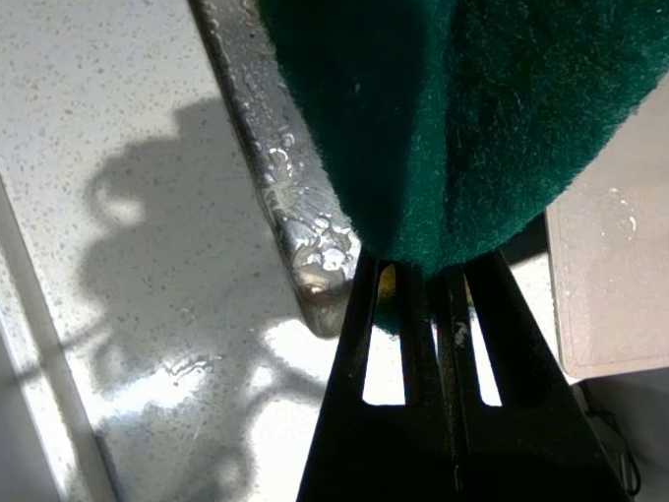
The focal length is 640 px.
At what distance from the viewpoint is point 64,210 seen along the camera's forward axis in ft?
1.391

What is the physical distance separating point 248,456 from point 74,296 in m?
0.156

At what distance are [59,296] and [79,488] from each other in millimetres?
120

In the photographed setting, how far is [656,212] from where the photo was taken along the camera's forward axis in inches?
16.36

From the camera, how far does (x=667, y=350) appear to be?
42.3 centimetres

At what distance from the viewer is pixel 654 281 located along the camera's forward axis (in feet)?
1.361

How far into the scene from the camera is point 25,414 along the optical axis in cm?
38.0

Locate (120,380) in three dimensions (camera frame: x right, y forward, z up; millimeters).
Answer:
(-139, 432, -85)

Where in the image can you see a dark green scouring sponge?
(490, 48)

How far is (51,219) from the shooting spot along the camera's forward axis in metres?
0.424

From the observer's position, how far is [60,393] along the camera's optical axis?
400 millimetres

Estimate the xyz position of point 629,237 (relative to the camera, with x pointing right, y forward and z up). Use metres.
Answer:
(0.195, 0.412, 0.009)

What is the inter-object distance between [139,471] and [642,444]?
96.5 centimetres

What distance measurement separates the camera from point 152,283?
0.433 meters

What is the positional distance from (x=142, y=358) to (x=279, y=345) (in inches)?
3.57
